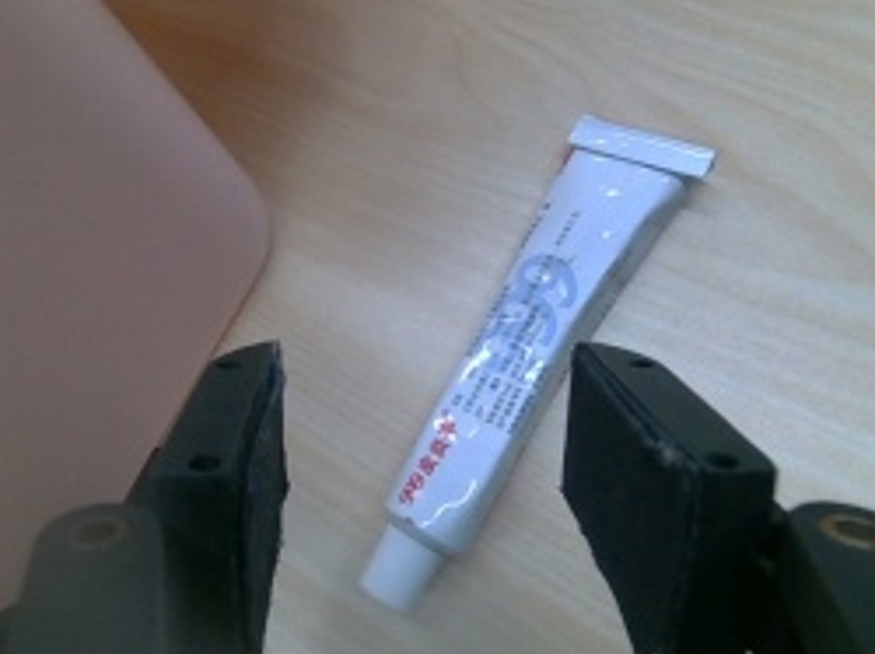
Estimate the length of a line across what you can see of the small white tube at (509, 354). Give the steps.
Actual span ≈ 12.8 cm
Endpoints: (361, 585), (651, 135)
Span in pixels = √((651 - 361)² + (585 - 135)²) = 535 px
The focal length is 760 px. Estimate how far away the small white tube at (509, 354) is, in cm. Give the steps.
Distance from the camera = focal length · actual span / span in pixels = 760 · 12.8 / 535 = 18.2 cm
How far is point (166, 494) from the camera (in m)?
0.07
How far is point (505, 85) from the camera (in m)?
0.20
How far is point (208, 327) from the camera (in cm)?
19.9
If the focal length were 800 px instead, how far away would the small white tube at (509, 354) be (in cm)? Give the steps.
Distance from the camera = focal length · actual span / span in pixels = 800 · 12.8 / 535 = 19.1 cm
